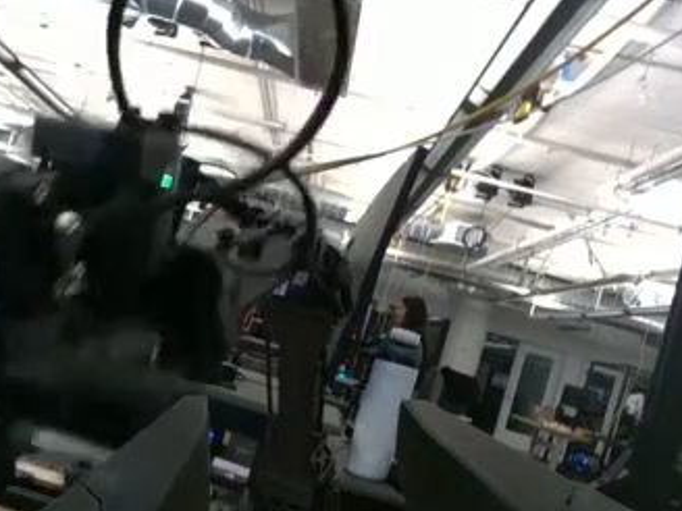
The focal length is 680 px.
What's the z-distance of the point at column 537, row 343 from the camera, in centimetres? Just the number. 530.9
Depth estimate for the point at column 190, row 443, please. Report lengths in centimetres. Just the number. 8.4
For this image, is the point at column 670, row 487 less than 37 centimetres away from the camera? no
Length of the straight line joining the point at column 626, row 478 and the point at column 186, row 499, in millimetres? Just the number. 741
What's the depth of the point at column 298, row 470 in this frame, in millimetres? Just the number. 700
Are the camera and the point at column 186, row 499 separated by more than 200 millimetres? no
